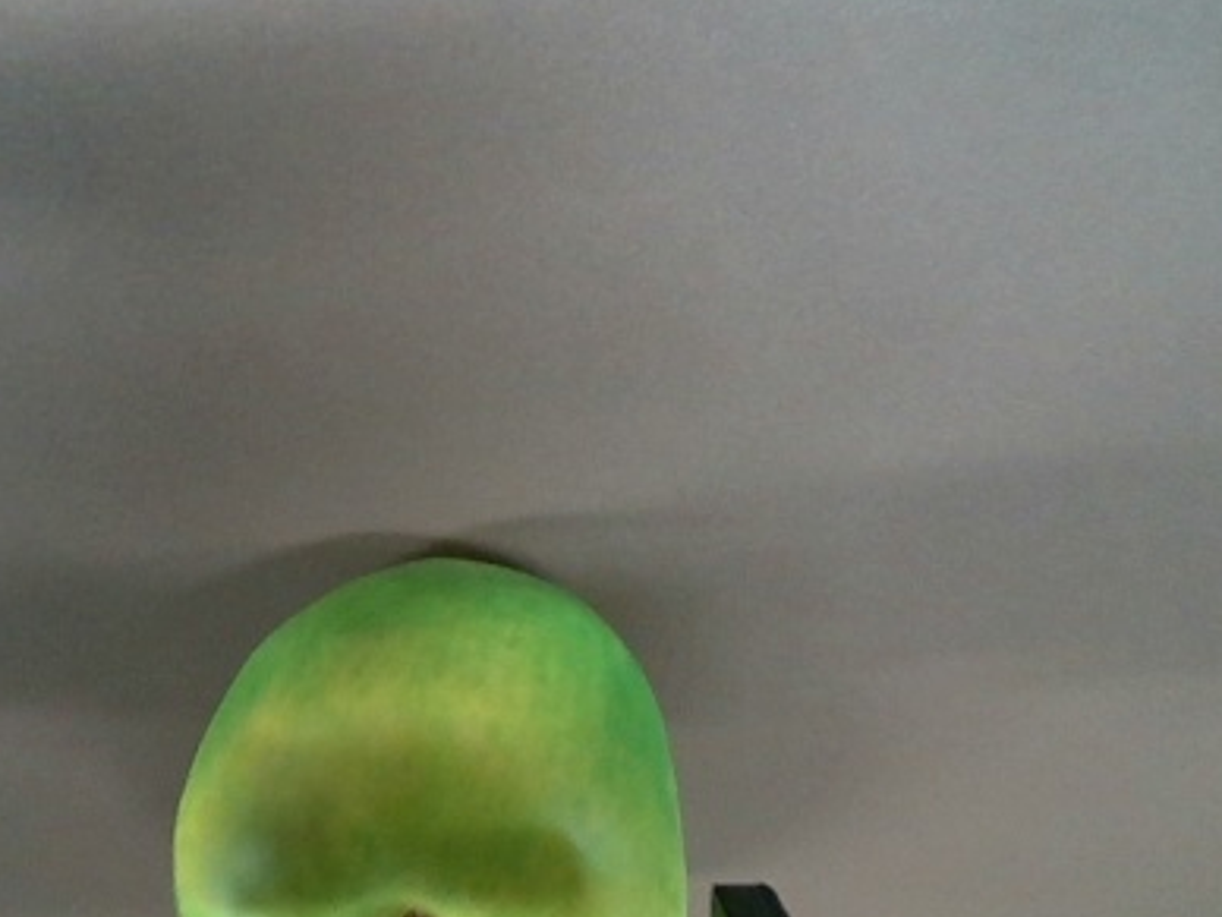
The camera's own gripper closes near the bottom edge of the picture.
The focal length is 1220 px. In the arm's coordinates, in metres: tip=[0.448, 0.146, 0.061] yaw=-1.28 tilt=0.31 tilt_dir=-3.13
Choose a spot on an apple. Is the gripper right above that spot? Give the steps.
Apple: at (426, 880)
Going straight down, the gripper lands at: (354, 899)
Offset right in the picture: about 0.009 m
Offset up in the picture: about 0.003 m
Picture right, in the arm's axes = (cos(yaw), sin(yaw)) = (cos(-1.28), sin(-1.28)) = (0.287, -0.958)
Picture up, in the arm's axes = (-sin(yaw), cos(yaw)) = (0.958, 0.287)
Move = offset right * picture right + offset up * picture up = 0.009 * (0.287, -0.958) + 0.003 * (0.958, 0.287) = (0.005, -0.008) m
Target = tip + move = (0.448, 0.146) + (0.005, -0.008) = (0.453, 0.138) m
Length of the move = sqrt(0.005^2 + (-0.008)^2) = 0.009 m
Lined up (within 0.02 m)? 0.009 < 0.02, so yes
